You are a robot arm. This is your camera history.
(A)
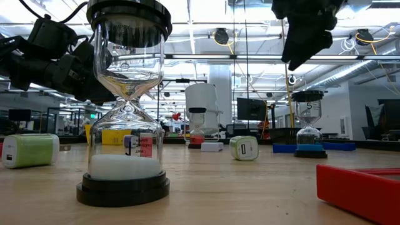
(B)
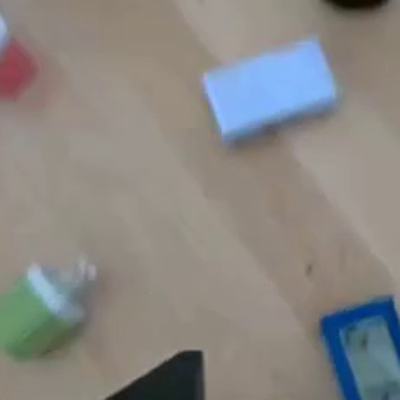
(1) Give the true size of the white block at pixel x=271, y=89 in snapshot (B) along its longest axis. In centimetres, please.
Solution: 6.2 cm
